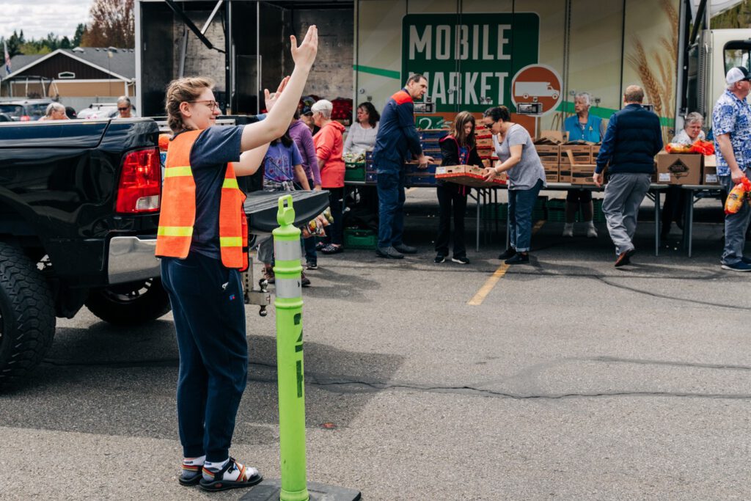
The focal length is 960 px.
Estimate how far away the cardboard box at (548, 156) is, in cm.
1139.8
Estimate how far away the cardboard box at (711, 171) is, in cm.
1092.2
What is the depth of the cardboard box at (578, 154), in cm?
1132.0
